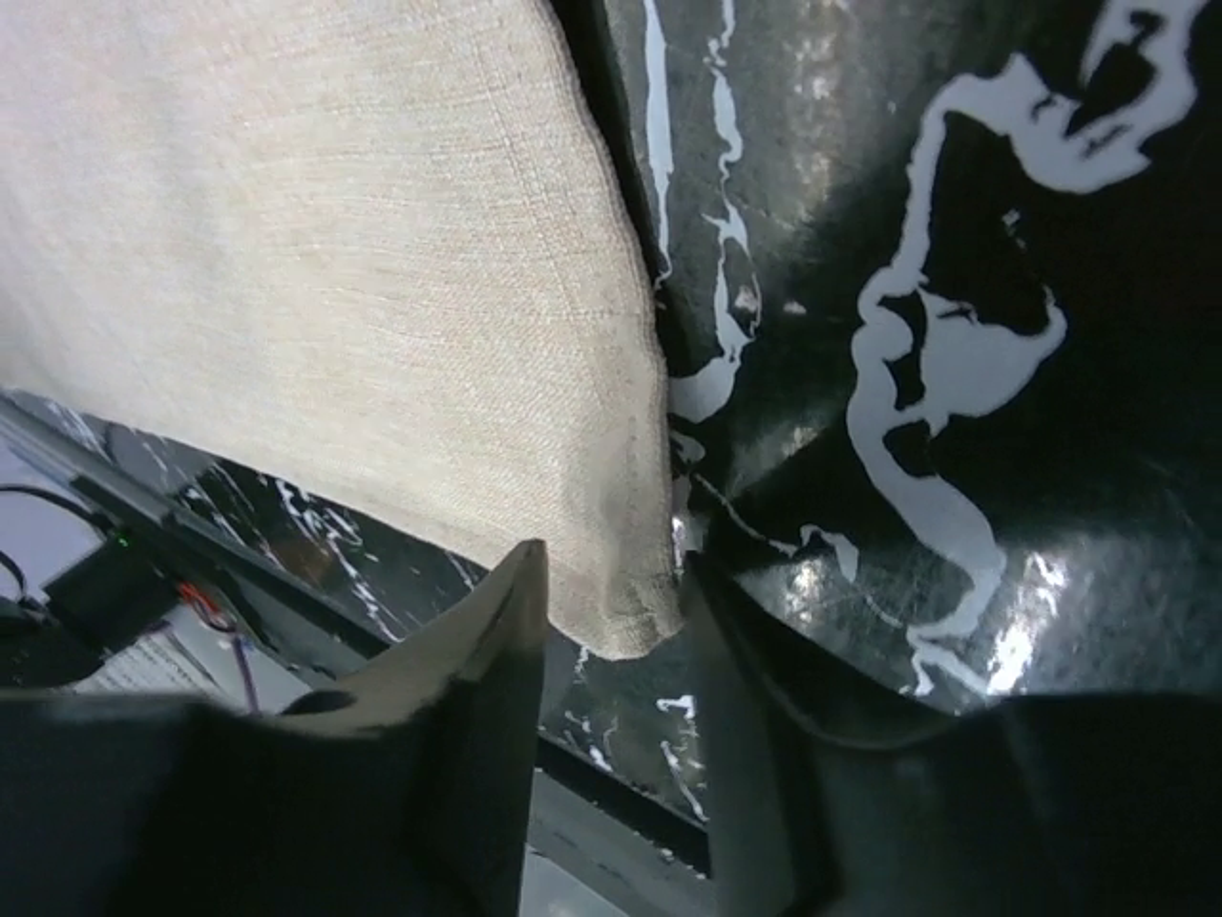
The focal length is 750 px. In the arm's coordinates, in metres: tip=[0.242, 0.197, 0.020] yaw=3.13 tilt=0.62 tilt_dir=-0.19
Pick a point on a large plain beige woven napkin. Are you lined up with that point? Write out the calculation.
Large plain beige woven napkin: at (319, 247)
Going straight down, the gripper lands at: (609, 564)
Gap right in the picture ≈ -0.077 m
Gap up in the picture ≈ 0.044 m
Picture right, in the arm's axes = (cos(yaw), sin(yaw)) = (cos(3.13), sin(3.13)) = (-1.000, 0.012)
Picture up, in the arm's axes = (-sin(yaw), cos(yaw)) = (-0.012, -1.000)
Move = gap right * picture right + gap up * picture up = -0.077 * (-1.000, 0.012) + 0.044 * (-0.012, -1.000) = (0.076, -0.045) m
Goal = tip + move = (0.242, 0.197) + (0.076, -0.045) = (0.318, 0.152) m
Distance to move = sqrt(0.076^2 + (-0.045)^2) = 0.088 m
Lined up (within 0.02 m)? 0.088 >= 0.02, so no
